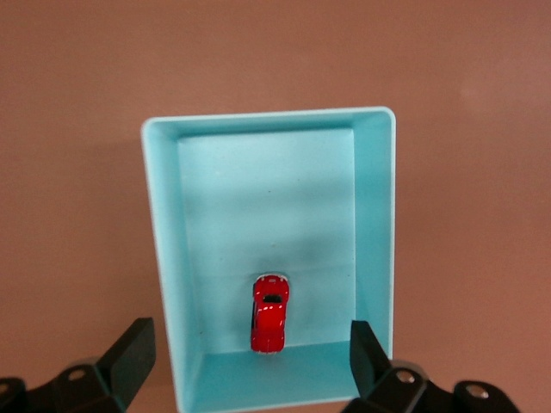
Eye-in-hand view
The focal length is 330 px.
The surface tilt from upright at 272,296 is 54 deg.
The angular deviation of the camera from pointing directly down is 11 deg.
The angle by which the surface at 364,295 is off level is 88 deg.
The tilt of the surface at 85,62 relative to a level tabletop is 0 deg.
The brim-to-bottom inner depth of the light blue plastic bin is 10.0 cm.
